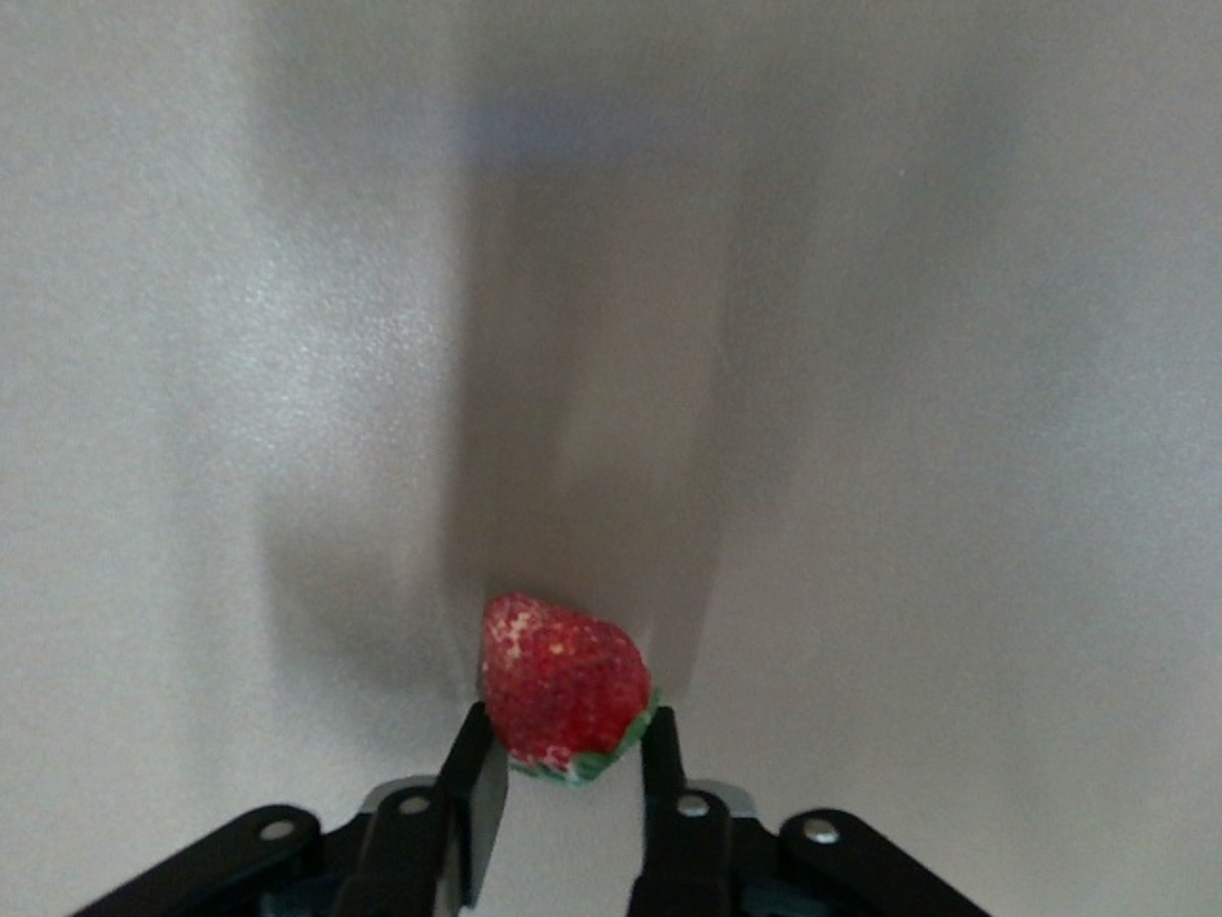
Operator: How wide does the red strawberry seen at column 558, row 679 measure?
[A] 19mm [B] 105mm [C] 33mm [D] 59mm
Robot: [C]
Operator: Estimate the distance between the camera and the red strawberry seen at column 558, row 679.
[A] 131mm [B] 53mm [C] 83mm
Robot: [A]
